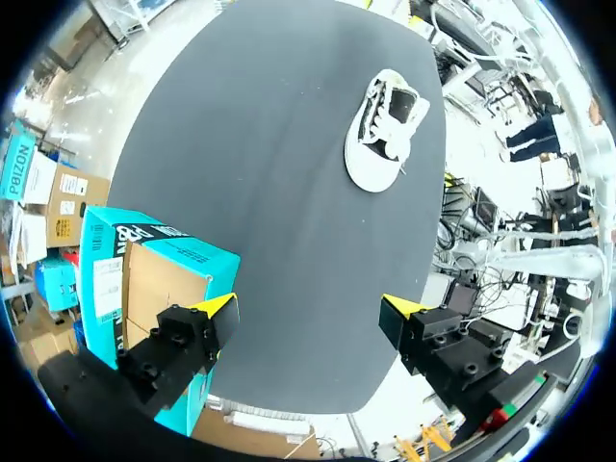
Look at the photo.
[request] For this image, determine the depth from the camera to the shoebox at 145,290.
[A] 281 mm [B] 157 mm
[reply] [A] 281 mm
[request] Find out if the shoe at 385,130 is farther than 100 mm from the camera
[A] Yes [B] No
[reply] [A] Yes
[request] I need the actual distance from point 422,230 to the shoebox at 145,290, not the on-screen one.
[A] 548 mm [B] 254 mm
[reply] [A] 548 mm
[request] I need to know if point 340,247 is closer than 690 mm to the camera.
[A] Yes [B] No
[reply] [A] Yes
